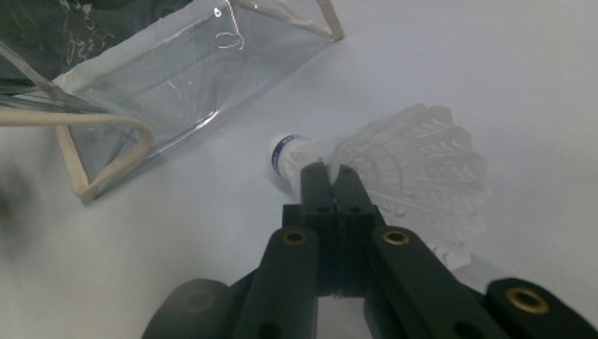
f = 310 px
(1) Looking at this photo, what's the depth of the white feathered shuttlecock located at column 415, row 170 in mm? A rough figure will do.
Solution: 137 mm or so.
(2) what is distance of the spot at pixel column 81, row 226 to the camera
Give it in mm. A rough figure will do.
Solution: 206 mm, roughly.
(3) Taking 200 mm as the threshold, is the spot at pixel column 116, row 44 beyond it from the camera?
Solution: yes
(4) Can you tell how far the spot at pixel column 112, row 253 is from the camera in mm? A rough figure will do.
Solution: Around 184 mm.
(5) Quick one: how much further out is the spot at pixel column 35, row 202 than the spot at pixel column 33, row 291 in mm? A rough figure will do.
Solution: Depth difference is 54 mm.
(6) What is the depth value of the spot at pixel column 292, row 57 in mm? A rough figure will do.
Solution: That's 270 mm.
